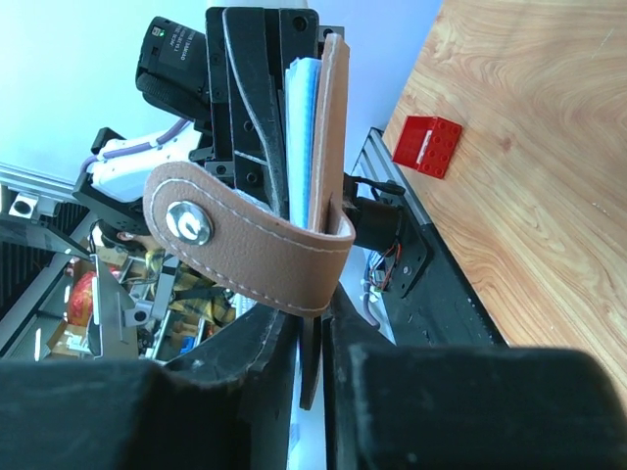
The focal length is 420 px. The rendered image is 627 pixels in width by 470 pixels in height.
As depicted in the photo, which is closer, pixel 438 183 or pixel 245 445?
pixel 245 445

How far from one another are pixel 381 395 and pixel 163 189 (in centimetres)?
6.2

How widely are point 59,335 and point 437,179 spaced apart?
17.066 feet

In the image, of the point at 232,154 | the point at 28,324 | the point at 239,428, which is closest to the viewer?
the point at 239,428

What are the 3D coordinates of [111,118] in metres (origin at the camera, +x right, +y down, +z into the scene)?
(-0.356, -0.204, 0.747)

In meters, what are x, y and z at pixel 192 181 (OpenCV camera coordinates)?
(-0.022, -0.010, 0.078)

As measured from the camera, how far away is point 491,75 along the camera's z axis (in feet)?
1.428

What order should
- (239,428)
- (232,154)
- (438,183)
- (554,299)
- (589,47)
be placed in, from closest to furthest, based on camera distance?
(239,428) → (232,154) → (554,299) → (589,47) → (438,183)

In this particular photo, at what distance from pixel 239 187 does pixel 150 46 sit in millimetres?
132

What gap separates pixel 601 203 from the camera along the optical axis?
265 mm

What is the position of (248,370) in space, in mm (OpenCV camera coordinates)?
(-11, 23, 72)

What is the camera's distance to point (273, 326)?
0.330ft

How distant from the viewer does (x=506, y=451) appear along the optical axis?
0.094ft

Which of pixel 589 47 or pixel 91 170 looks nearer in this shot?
pixel 589 47

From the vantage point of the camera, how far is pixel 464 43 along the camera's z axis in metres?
0.516

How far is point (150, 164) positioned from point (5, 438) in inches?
17.49

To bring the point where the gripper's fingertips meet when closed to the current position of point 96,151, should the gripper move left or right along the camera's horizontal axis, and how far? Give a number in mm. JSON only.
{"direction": "left", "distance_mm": 258}

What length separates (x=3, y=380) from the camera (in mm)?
34

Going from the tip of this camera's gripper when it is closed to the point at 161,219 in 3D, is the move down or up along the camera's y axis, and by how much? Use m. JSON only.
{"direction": "up", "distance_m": 0.020}

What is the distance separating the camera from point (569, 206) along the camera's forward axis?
0.952 feet

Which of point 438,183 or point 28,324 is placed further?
point 28,324

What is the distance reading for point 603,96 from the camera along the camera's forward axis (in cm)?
28.5

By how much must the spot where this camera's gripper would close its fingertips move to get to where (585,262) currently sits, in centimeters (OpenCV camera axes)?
(17.8, 0.1, 11.6)

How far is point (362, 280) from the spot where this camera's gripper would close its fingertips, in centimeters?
47.8

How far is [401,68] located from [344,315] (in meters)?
0.701

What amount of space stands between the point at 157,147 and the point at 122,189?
0.085 m

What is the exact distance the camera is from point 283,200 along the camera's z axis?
0.194 metres
